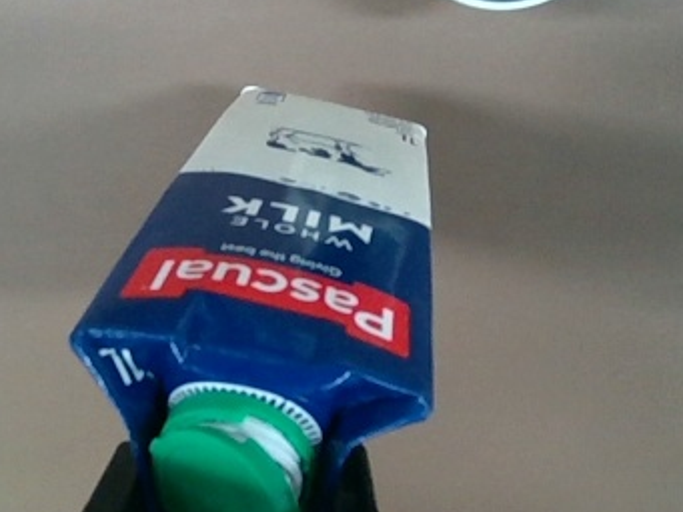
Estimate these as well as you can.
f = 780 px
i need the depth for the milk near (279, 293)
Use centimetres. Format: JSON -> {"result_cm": 15}
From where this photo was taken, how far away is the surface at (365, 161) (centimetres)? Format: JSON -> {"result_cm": 22}
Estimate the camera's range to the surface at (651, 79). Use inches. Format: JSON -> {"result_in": 15}
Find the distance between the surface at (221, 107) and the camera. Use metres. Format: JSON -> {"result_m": 0.40}
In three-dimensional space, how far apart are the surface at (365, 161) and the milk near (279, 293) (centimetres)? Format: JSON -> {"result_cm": 8}
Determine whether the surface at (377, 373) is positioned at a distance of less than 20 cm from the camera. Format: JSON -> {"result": true}
